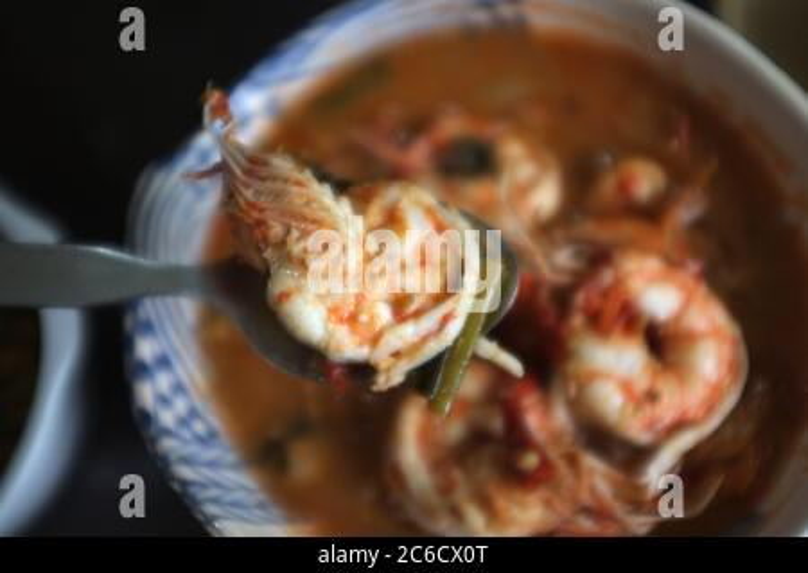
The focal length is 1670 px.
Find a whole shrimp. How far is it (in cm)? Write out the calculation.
Pixel: (289, 259)
Edges: (207, 126), (519, 370)
Size in the image = √((519 − 207)² + (370 − 126)²) = 396 px
Physical size ≈ 7.0 cm
Distance from the camera = focal length × physical size ÷ size in the image = 1670 × 7.0 ÷ 396 = 29.5 cm
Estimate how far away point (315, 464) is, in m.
0.359
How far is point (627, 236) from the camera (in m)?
0.353
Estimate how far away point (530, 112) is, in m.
0.364
